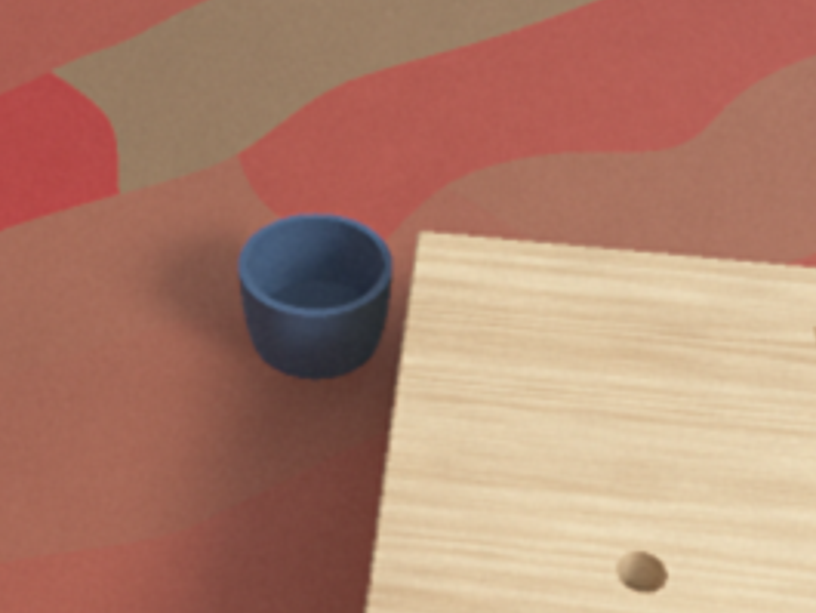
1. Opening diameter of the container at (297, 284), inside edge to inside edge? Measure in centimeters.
2.8
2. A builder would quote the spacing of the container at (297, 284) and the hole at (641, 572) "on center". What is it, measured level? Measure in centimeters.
9.8
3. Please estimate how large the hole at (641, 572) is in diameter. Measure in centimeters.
0.8
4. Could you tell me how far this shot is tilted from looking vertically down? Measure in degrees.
47
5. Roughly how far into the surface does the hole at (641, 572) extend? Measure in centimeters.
0.8
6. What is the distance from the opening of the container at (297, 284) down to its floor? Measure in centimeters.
1.7
